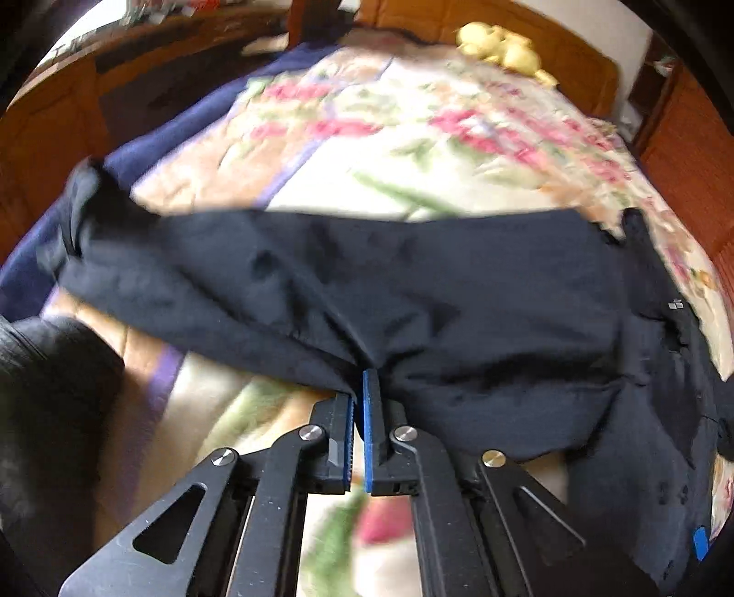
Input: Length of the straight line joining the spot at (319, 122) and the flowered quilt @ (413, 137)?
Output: Approximately 10.7 centimeters.
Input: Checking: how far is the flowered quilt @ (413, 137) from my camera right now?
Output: Approximately 26.7 centimeters.
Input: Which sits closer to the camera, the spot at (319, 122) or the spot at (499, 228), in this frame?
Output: The spot at (499, 228).
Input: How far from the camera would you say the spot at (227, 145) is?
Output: Approximately 22.2 centimeters.
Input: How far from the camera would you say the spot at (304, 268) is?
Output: Approximately 12.8 centimeters.
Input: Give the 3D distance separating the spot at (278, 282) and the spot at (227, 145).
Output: Approximately 20.1 centimeters.
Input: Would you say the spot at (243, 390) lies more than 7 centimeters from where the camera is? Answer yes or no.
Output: Yes.
